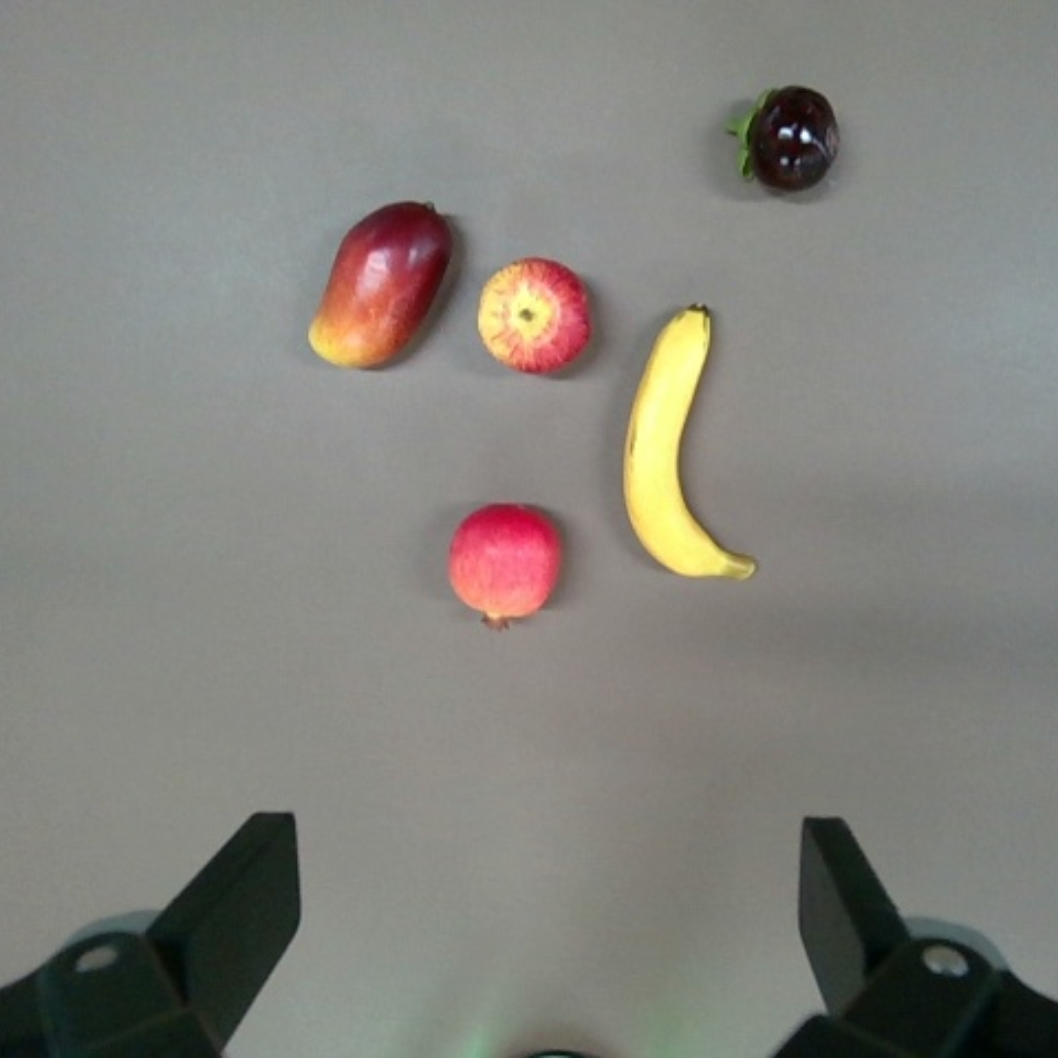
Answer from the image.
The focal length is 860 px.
If the image were wrongly displayed as its mirror image, which way would one look from the banana to find the pinkish pomegranate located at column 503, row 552, left or right?
Right
Claim one: the pinkish pomegranate sits left of the banana. Claim two: the pinkish pomegranate sits right of the banana. Which claim is false, the second claim or the first claim?
The second claim
